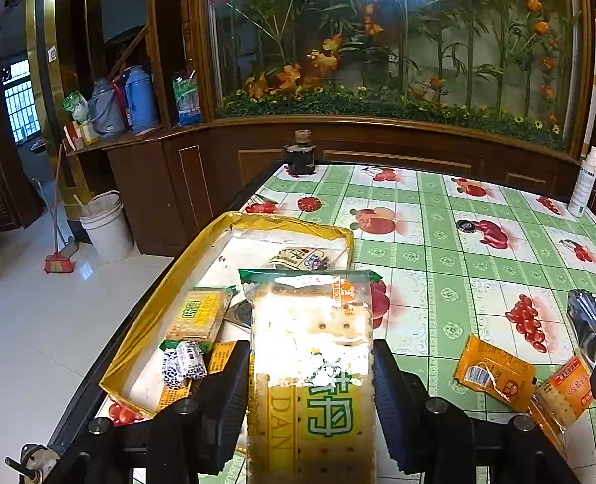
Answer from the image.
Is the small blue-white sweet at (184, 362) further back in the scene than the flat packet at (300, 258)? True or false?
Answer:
false
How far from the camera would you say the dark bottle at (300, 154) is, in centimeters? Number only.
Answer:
64.6
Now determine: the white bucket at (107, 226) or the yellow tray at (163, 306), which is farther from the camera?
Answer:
white bucket
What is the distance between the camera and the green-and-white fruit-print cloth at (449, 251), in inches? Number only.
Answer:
16.2
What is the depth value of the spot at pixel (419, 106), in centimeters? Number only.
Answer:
118.9
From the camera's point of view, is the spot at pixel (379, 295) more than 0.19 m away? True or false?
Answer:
true
